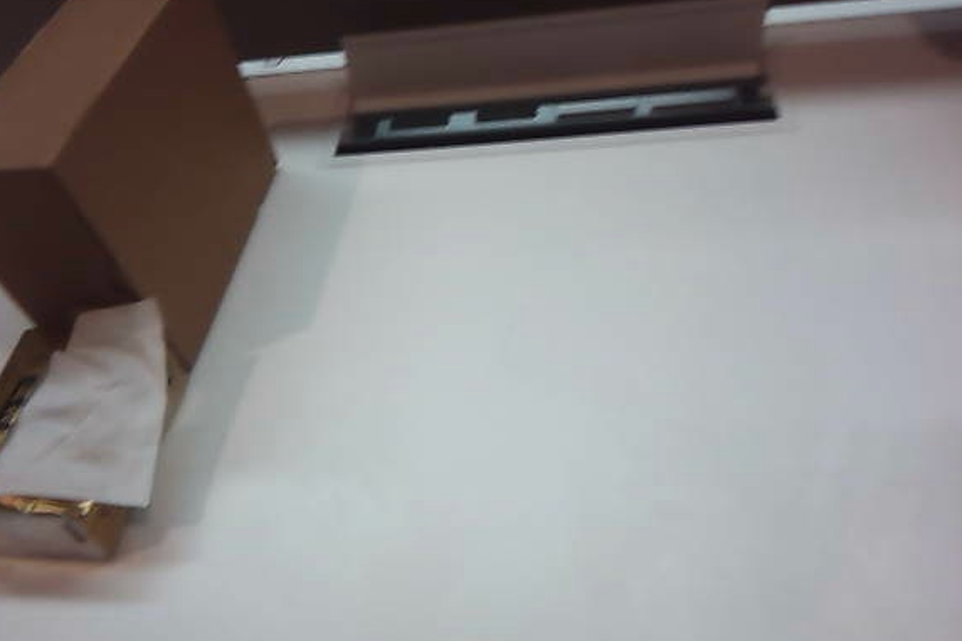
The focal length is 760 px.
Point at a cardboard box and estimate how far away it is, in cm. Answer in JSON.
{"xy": [106, 177], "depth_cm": 44.7}
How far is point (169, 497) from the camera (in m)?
0.477
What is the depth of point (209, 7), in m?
0.556
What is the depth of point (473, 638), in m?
0.395
